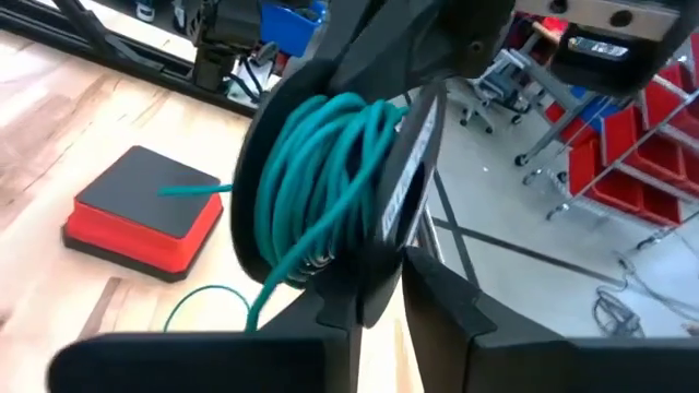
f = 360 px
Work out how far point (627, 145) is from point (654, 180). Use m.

roughly 0.47 metres

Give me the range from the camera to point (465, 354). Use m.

roughly 0.06 metres

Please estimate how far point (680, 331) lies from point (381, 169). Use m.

roughly 3.34 metres

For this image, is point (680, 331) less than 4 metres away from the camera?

yes

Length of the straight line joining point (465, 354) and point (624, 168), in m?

roughly 3.08 metres

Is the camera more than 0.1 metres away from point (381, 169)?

no

